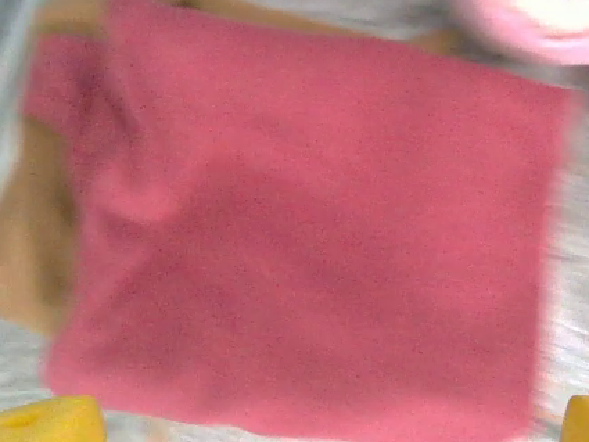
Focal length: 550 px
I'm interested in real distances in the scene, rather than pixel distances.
Could you work out the distance between the spot at pixel <83, 262> and the spot at pixel <379, 345>? Reply in plain English.
Roughly 4.6 in.
Can you tell if the spot at pixel <92, 247> is closer to the camera than the spot at pixel <459, 64>?
yes
Report the depth value at the spot at pixel <164, 72>. Reply in plain English.
8.5 in from the camera.
The spot at pixel <64, 137> — depth? Reply in plain English.
Maybe 9.0 in.
For this image, determine the depth of the spot at pixel <83, 262>. Reply in plain English.
The spot at pixel <83, 262> sits about 7.9 in away.
Determine whether the spot at pixel <491, 413> is located at a distance greater than 4 in from the camera.
yes
How far away from the viewer does the spot at pixel <379, 345> sit? Reply in plain English.
Approximately 8.6 in.
